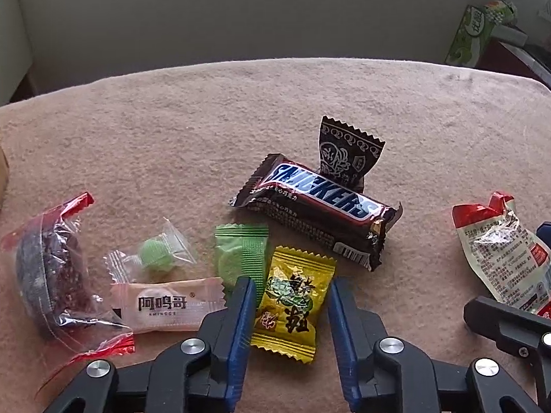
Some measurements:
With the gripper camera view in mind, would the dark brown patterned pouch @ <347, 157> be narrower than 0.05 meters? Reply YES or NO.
YES
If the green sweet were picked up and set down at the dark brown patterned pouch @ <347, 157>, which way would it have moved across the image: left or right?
right
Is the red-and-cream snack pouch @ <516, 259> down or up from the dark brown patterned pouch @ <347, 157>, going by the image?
down
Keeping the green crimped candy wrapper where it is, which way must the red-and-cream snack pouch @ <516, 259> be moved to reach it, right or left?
left
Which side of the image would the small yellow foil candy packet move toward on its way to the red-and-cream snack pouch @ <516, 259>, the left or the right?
right
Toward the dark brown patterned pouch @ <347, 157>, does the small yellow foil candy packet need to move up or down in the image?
up
